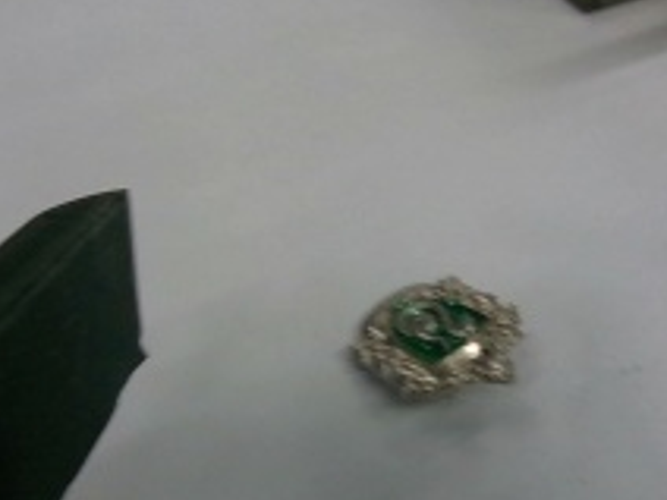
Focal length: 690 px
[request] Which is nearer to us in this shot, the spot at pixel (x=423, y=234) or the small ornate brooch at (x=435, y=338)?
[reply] The small ornate brooch at (x=435, y=338).
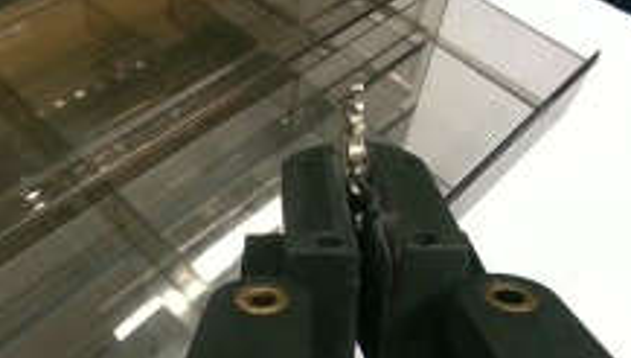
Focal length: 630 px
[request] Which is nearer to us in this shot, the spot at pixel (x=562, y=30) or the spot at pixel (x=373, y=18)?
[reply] The spot at pixel (x=373, y=18).
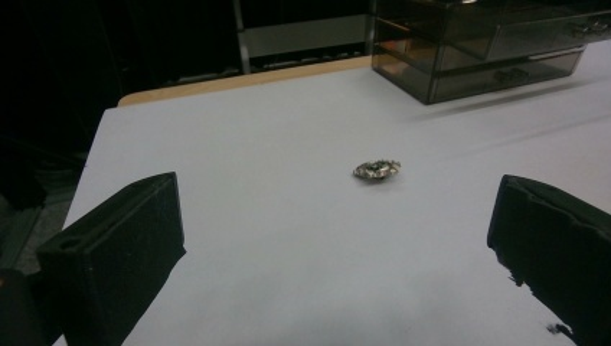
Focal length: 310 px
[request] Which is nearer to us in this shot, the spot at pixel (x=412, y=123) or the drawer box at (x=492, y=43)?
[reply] The drawer box at (x=492, y=43).
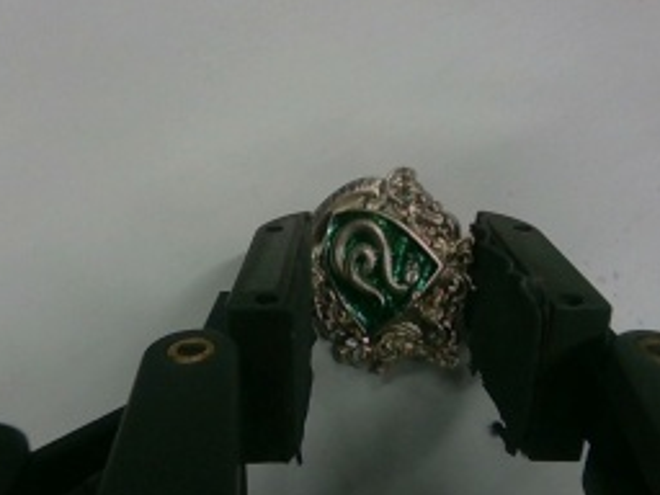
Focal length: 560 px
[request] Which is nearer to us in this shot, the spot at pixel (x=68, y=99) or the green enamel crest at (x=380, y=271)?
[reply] The green enamel crest at (x=380, y=271).
